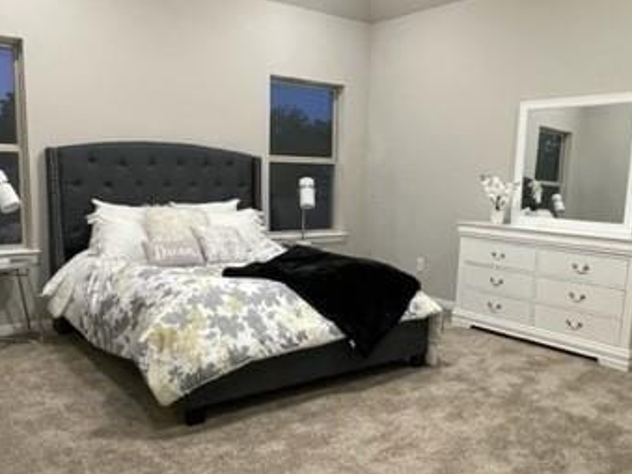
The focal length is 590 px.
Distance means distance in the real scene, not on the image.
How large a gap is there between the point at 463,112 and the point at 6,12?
3.51m

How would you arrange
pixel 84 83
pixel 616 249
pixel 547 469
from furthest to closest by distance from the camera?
pixel 84 83, pixel 616 249, pixel 547 469

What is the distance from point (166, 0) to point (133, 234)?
1.90 m

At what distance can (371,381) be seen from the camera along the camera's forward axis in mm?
3364

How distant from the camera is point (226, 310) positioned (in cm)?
282

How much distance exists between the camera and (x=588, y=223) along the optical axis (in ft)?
13.8

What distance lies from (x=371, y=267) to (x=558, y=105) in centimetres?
211

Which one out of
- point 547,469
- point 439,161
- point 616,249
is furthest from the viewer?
point 439,161

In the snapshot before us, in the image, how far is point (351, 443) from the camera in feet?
8.50

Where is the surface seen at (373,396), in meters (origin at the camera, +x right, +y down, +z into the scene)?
(0.31, 0.86, 3.14)

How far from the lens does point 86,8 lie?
14.1ft

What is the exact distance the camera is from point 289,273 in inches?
130

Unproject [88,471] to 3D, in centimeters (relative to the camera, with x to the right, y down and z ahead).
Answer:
(-89, 92, 231)

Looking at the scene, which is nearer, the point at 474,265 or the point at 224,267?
the point at 224,267

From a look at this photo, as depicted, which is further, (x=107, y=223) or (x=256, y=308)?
(x=107, y=223)

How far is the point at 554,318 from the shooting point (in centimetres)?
405

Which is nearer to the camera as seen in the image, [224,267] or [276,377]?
[276,377]

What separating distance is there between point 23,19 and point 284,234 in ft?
8.75

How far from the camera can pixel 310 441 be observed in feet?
8.54

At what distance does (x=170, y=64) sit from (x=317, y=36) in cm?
149

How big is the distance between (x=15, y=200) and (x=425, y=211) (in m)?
3.36

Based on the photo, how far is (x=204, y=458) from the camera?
7.98ft

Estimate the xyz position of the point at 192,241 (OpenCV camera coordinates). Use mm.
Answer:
(-828, 37, 4014)
